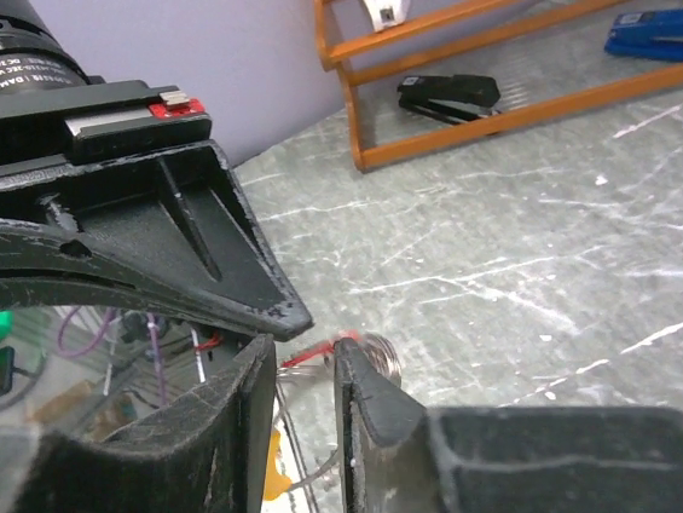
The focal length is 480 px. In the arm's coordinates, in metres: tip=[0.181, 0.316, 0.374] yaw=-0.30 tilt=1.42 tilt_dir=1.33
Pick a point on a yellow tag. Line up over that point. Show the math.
Yellow tag: pixel (278, 483)
Going straight down, the gripper lands at: (450, 487)
Offset right in the picture ≈ -0.177 m
Offset up in the picture ≈ 0.011 m
Picture right, in the arm's axes = (cos(yaw), sin(yaw)) = (cos(-0.30), sin(-0.30)) = (0.955, -0.296)
Picture up, in the arm's axes = (-sin(yaw), cos(yaw)) = (0.296, 0.955)
Move = offset right * picture right + offset up * picture up = -0.177 * (0.955, -0.296) + 0.011 * (0.296, 0.955) = (-0.166, 0.063) m
Target = tip + move = (0.181, 0.316) + (-0.166, 0.063) = (0.015, 0.379) m
Length of the move = sqrt((-0.166)^2 + 0.063^2) = 0.178 m
Lined up before moving (within 0.02 m)? 0.178 >= 0.02, so no
